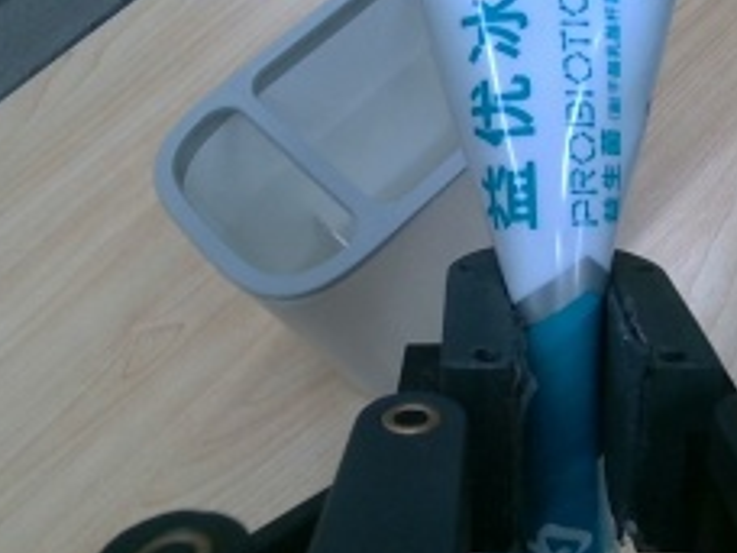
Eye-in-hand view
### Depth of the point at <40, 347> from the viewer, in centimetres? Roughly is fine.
about 33cm

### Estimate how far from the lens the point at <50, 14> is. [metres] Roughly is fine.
about 1.38m

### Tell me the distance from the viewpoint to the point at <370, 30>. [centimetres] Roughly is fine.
about 23cm

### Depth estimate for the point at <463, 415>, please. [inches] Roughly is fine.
about 3in

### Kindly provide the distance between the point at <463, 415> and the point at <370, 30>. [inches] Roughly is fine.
about 7in

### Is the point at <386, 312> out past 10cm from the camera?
yes

